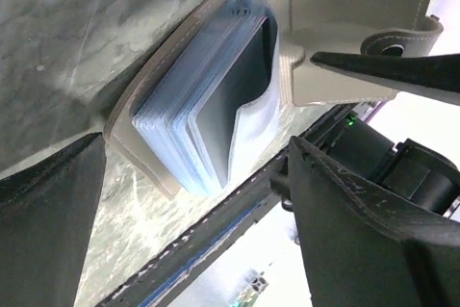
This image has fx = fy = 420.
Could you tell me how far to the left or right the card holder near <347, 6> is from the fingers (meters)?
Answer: 0.06 m right
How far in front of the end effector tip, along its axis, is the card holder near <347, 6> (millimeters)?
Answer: 60 mm
